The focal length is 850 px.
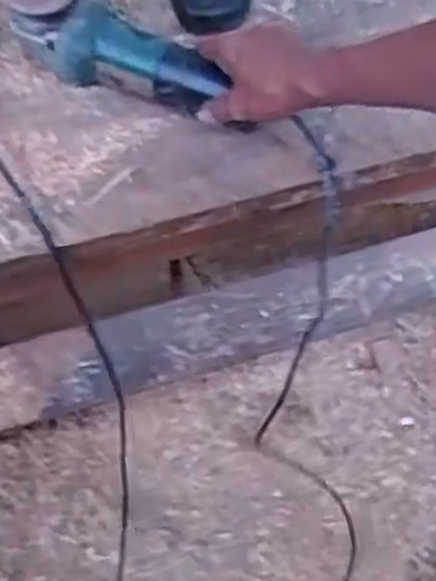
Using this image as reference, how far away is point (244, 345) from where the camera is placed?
1.201 metres

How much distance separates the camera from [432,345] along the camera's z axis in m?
1.500

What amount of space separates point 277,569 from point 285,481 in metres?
0.145

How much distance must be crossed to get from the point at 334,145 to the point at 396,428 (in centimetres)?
76.8

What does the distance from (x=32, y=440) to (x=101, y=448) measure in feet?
0.452

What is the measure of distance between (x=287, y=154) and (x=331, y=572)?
0.847 meters

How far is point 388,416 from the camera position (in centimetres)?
149.4

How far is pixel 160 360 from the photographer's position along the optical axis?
1.170 meters

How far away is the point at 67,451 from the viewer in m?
1.373

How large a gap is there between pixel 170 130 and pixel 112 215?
0.111 meters

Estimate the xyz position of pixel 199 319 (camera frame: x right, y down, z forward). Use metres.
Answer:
(-0.026, 0.041, 1.196)

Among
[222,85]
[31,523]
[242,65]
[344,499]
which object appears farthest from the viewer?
[344,499]

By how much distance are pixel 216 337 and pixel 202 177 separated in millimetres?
392

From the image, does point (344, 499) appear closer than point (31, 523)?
No

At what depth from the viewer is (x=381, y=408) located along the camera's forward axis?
149.9cm

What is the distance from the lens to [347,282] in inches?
48.45

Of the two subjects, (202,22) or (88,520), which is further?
(88,520)

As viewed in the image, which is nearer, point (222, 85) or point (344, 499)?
point (222, 85)

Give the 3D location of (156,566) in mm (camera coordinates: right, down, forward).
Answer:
(-97, 439, 1380)

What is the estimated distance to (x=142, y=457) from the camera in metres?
1.489

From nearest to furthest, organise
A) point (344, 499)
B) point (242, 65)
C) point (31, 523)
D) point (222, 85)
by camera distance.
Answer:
point (242, 65) → point (222, 85) → point (31, 523) → point (344, 499)

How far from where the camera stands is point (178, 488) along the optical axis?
4.839 ft

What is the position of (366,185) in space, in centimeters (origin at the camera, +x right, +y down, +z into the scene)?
(15.8, -11.2, 89.9)
